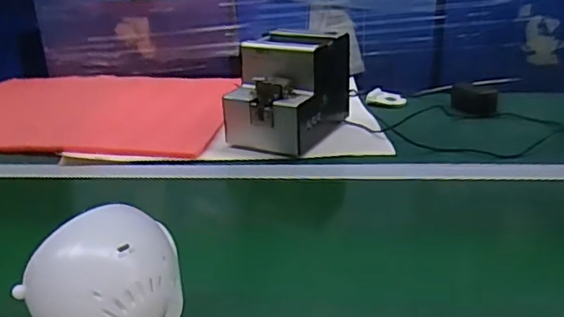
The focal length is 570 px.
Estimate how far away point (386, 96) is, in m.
1.038
